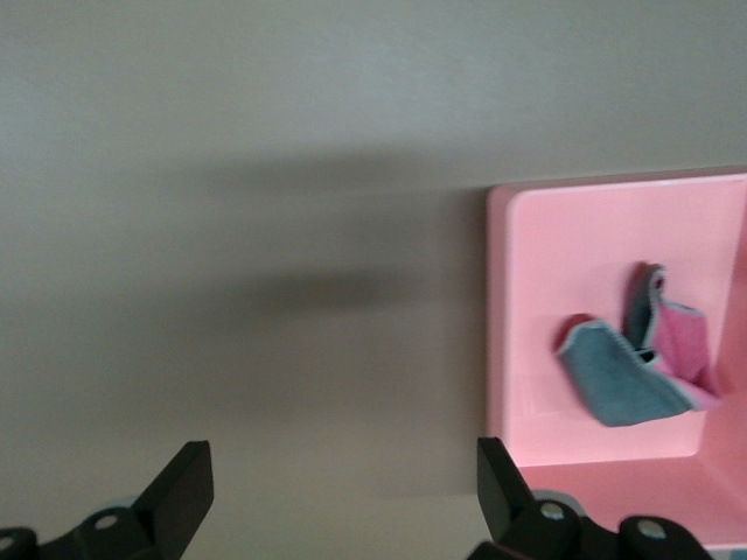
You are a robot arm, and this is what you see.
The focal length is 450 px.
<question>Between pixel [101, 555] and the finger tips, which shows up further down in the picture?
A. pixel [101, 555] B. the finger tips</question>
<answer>A.</answer>
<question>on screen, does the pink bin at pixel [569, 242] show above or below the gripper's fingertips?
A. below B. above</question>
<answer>B.</answer>
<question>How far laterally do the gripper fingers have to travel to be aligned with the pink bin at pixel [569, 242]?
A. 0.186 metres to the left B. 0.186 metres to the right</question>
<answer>B.</answer>
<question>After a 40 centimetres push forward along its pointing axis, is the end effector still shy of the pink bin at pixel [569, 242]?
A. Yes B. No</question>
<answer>B.</answer>
